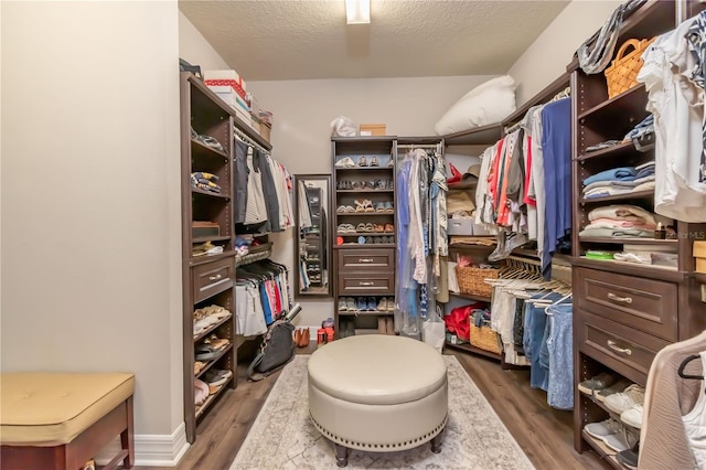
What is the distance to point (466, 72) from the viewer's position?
2.95m

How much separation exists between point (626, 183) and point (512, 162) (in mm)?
716

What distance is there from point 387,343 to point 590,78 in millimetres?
1797

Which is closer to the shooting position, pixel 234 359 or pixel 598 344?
pixel 598 344

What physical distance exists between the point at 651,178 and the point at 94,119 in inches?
98.2

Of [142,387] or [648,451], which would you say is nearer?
[648,451]

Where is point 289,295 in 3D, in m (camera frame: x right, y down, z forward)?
(-0.67, 0.64, 3.10)

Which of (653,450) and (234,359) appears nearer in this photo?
(653,450)

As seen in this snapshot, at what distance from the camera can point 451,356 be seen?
264 cm

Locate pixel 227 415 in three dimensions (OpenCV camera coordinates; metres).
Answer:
(-0.79, 1.14, 1.84)

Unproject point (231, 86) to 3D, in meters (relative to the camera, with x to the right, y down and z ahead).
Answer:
(-0.90, -1.09, 2.15)

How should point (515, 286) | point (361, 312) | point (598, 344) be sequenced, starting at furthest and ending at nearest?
point (361, 312), point (515, 286), point (598, 344)

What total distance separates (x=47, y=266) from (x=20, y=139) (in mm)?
637

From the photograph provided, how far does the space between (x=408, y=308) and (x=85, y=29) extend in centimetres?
280

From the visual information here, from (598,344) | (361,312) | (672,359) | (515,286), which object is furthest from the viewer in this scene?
(361,312)

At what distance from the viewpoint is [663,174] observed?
954 mm

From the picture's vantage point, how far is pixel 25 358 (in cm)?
145

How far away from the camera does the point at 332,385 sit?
1.38 meters

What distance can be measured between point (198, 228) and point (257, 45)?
5.73ft

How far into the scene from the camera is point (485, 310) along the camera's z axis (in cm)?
264

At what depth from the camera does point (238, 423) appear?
1.77 m

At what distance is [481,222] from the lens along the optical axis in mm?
2316

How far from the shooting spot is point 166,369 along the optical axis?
4.75 feet
